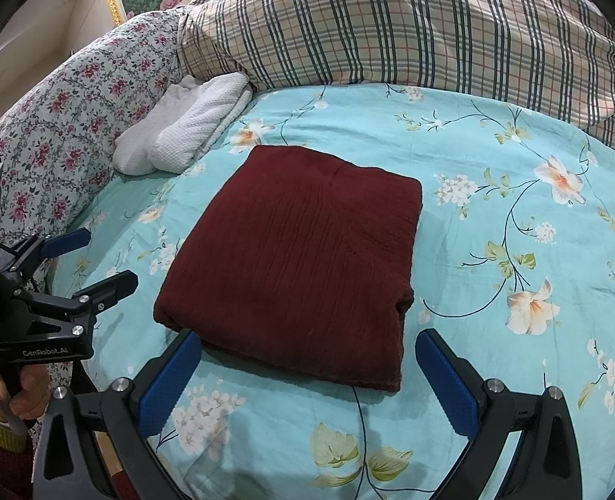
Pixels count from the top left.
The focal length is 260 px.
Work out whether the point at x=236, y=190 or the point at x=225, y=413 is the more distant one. the point at x=236, y=190
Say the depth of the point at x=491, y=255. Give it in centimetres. 22.3 centimeters
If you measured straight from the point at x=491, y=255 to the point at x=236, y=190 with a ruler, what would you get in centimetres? 28.6 centimeters
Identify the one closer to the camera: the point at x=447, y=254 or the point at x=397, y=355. the point at x=397, y=355
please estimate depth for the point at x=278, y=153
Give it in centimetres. 30.8 centimeters
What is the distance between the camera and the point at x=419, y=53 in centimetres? 34.0 centimeters
